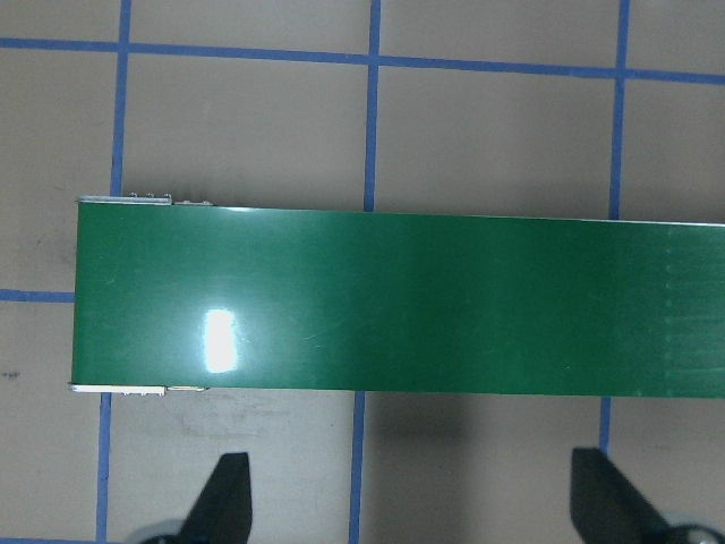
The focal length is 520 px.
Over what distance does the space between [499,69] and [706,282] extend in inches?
10.70

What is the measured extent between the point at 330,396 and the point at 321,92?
11.58 inches

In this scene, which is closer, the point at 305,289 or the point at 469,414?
the point at 305,289

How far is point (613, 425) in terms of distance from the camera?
20.24 inches

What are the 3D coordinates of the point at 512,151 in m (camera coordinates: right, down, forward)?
(0.141, -0.115, 0.514)

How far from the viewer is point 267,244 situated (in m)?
0.435

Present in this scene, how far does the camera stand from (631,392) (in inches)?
17.46

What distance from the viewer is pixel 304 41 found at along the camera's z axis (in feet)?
1.669

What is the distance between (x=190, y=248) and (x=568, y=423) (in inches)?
15.32

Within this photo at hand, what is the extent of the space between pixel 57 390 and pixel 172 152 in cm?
25.2

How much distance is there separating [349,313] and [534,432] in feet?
0.748

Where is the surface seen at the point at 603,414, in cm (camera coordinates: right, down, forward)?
(23.0, 14.3, 51.4)

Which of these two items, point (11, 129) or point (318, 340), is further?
point (11, 129)

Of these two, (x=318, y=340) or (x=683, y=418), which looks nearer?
(x=318, y=340)

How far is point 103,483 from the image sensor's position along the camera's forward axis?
498 mm

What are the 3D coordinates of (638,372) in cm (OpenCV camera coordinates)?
(22.9, 8.8, 44.4)

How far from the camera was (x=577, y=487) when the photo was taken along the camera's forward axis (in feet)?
0.462

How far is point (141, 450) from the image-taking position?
0.499m

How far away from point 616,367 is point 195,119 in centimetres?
44.5

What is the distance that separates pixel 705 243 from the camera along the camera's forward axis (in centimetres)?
44.8

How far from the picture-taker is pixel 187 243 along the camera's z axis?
0.433m
